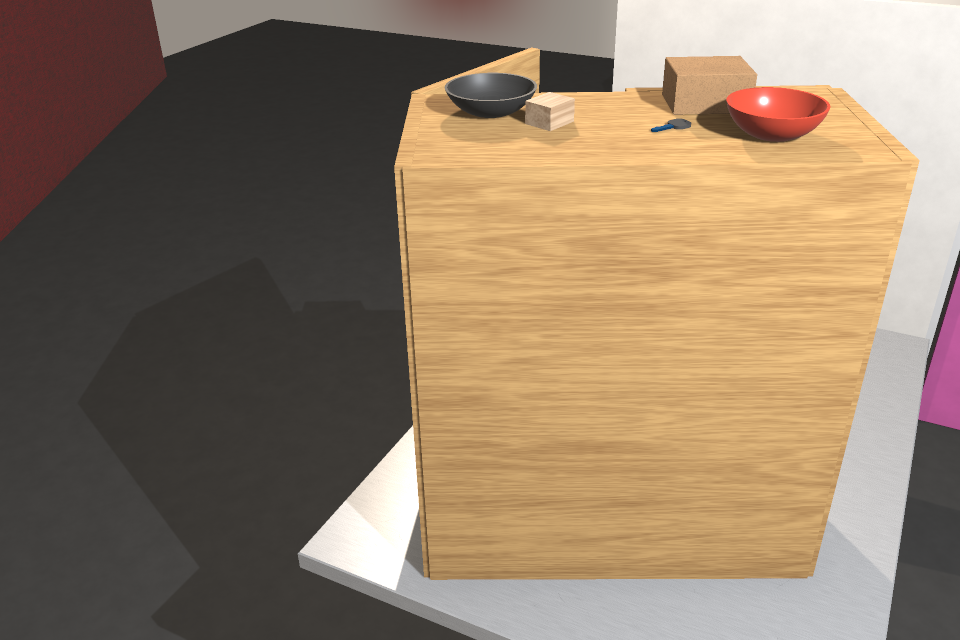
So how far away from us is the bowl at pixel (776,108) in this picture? Roughly 94 centimeters.
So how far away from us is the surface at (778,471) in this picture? Roughly 105 centimeters.
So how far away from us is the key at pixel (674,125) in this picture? Roughly 93 centimeters.
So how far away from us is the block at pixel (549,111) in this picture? Roughly 93 centimeters.
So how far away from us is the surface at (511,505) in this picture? Roughly 109 centimeters.
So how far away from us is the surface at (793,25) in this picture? Roughly 175 centimeters.
